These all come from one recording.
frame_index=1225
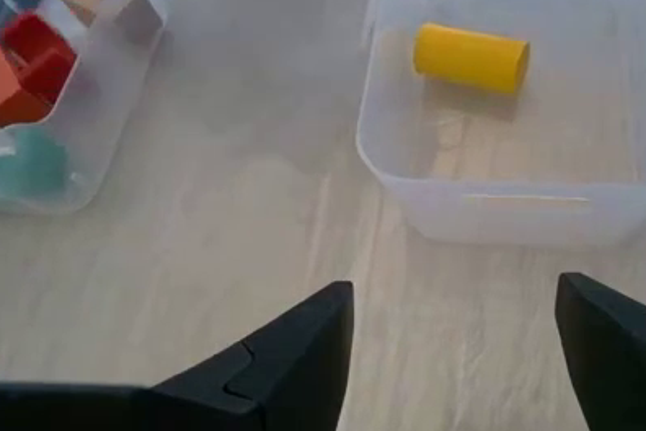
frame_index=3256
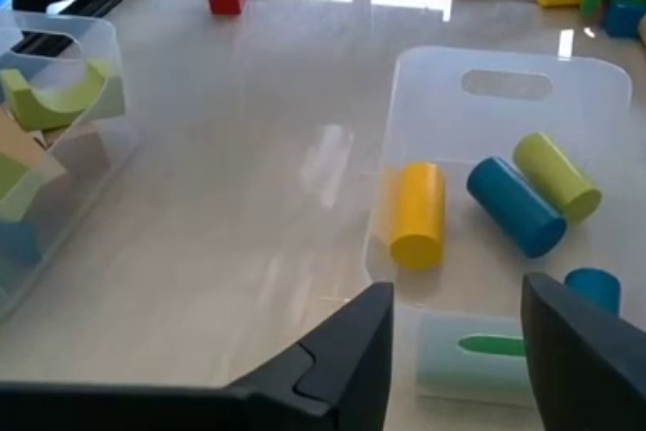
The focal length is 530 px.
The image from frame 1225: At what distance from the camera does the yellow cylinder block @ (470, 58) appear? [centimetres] 29.1 cm
